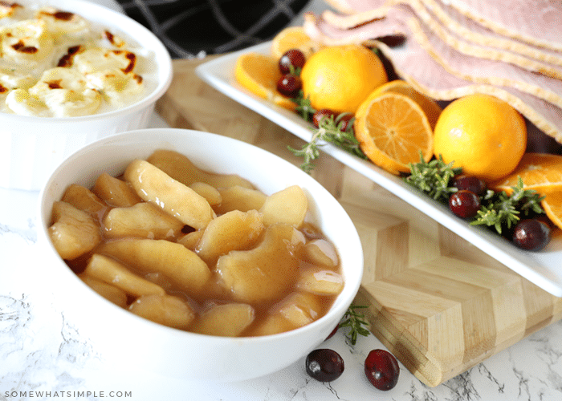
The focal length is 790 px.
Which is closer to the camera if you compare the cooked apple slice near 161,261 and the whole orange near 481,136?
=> cooked apple slice
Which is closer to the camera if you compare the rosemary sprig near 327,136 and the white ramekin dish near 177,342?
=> white ramekin dish
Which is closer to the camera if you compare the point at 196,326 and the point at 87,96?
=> point at 196,326
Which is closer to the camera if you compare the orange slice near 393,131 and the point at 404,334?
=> point at 404,334
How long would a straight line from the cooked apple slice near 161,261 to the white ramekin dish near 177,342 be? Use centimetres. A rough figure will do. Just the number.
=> 5
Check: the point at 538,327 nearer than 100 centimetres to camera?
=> yes
